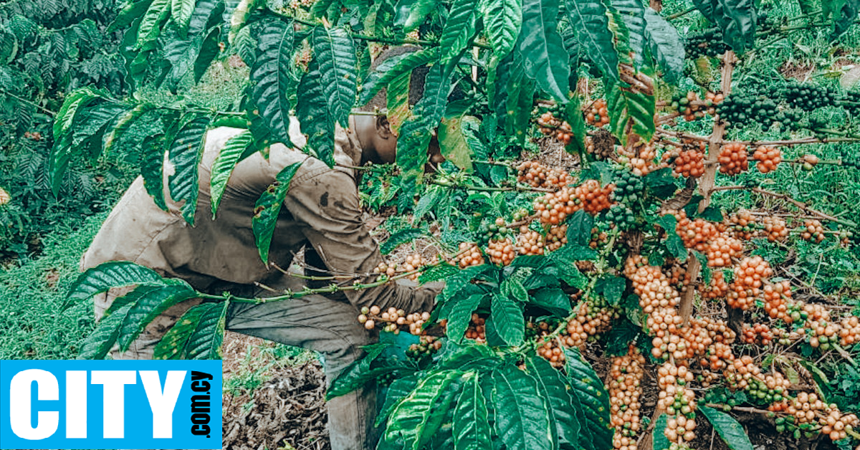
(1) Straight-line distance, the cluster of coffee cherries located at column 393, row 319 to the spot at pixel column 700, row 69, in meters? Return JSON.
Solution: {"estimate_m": 0.668}
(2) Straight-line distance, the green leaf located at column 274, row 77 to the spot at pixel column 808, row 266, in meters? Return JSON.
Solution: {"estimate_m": 1.680}
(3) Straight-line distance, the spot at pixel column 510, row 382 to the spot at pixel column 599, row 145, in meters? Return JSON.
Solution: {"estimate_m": 0.489}
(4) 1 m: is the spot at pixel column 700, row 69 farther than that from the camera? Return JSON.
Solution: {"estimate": true}
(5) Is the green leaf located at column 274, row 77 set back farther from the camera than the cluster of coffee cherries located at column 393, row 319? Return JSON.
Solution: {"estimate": false}
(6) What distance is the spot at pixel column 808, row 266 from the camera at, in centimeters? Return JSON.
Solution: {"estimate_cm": 234.1}
